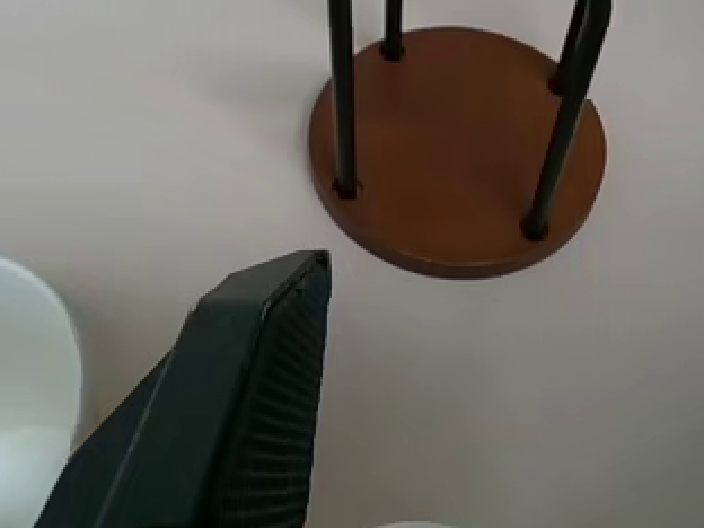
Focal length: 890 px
Looking at the surface at [513, 436] and the surface at [256, 420], what sits nearer the lens is the surface at [256, 420].
Comparing how far the surface at [165, 389] and the surface at [285, 199] are from the camera, the nearer is the surface at [165, 389].
From the viewpoint of this photo, the surface at [562, 280] is 29.8cm away.
The surface at [459, 37] lies at roughly 34.1cm from the camera.
The range from the camera to the surface at [231, 292] is 8.5cm.
